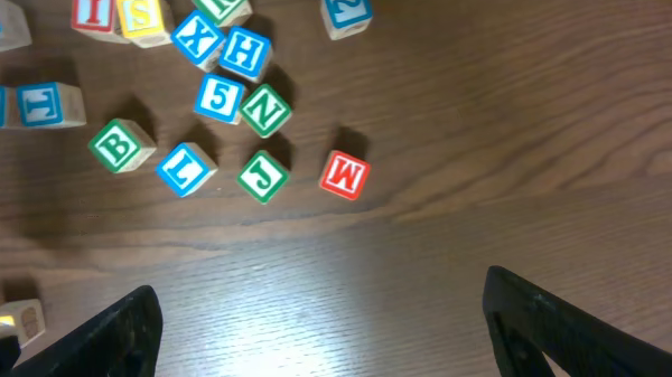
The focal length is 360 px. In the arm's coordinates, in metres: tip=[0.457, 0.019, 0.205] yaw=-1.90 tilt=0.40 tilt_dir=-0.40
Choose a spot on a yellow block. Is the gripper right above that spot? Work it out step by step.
Yellow block: pixel (138, 6)
Spot straight below the gripper: (303, 207)
Offset right in the picture ≈ -0.121 m
Offset up in the picture ≈ 0.150 m
Picture right, in the arm's axes = (cos(yaw), sin(yaw)) = (cos(-1.90), sin(-1.90)) = (-0.323, -0.946)
Picture up, in the arm's axes = (-sin(yaw), cos(yaw)) = (0.946, -0.323)
Move = offset right × picture right + offset up × picture up = -0.121 × (-0.323, -0.946) + 0.150 × (0.946, -0.323) = (0.181, 0.066) m
New position = tip + move = (0.457, 0.019) + (0.181, 0.066) = (0.638, 0.085) m
Distance to move = √(0.181² + 0.066²) = 0.193 m
Lined up (within 0.02 m)? 0.193 ≥ 0.02, so no
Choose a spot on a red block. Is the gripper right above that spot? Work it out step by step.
Red block: pixel (344, 175)
Spot straight below the gripper: (303, 207)
Offset right in the picture ≈ 0.030 m
Offset up in the picture ≈ 0.028 m
Picture right, in the arm's axes = (cos(yaw), sin(yaw)) = (cos(-1.90), sin(-1.90)) = (-0.323, -0.946)
Picture up, in the arm's axes = (-sin(yaw), cos(yaw)) = (0.946, -0.323)
Move = offset right × picture right + offset up × picture up = 0.030 × (-0.323, -0.946) + 0.028 × (0.946, -0.323) = (0.017, -0.037) m
New position = tip + move = (0.457, 0.019) + (0.017, -0.037) = (0.474, -0.018) m
Distance to move = √(0.017² + (-0.037)²) = 0.041 m
Lined up (within 0.02 m)? 0.041 ≥ 0.02, so no
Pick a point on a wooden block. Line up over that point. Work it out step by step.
Wooden block: pixel (123, 147)
Spot straight below the gripper: (303, 207)
Offset right in the picture ≈ -0.135 m
Offset up in the picture ≈ 0.048 m
Picture right, in the arm's axes = (cos(yaw), sin(yaw)) = (cos(-1.90), sin(-1.90)) = (-0.323, -0.946)
Picture up, in the arm's axes = (-sin(yaw), cos(yaw)) = (0.946, -0.323)
Move = offset right × picture right + offset up × picture up = -0.135 × (-0.323, -0.946) + 0.048 × (0.946, -0.323) = (0.089, 0.112) m
New position = tip + move = (0.457, 0.019) + (0.089, 0.112) = (0.546, 0.131) m
Distance to move = √(0.089² + 0.112²) = 0.143 m
Lined up already (within 0.02 m)? 0.143 ≥ 0.02, so no
